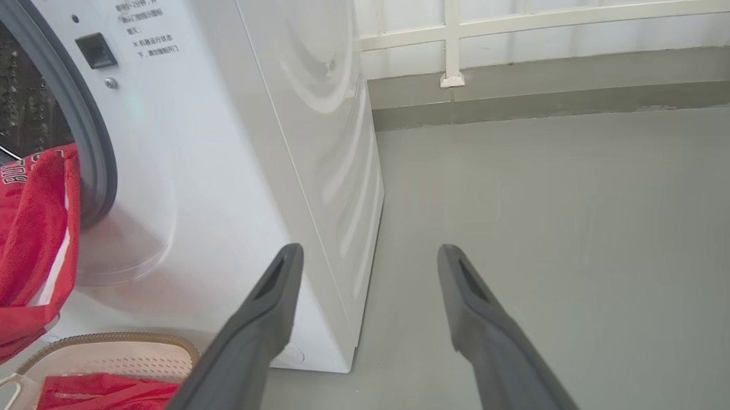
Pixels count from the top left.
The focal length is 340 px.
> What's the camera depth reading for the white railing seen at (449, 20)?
838 millimetres
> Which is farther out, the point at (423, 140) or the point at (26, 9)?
the point at (423, 140)
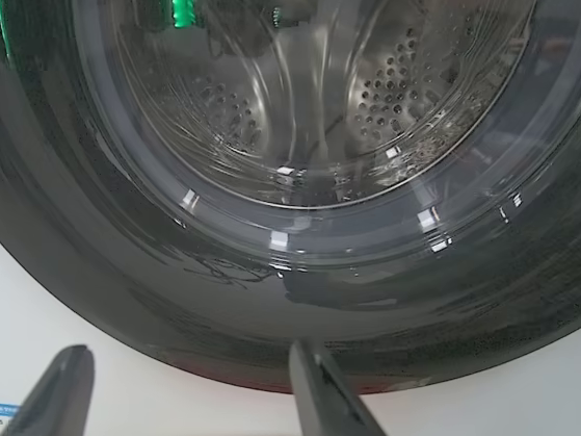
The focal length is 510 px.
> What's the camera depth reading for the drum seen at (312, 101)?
320 millimetres
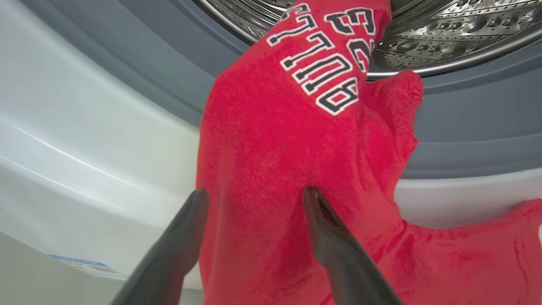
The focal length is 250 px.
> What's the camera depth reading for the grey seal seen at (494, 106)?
117 millimetres
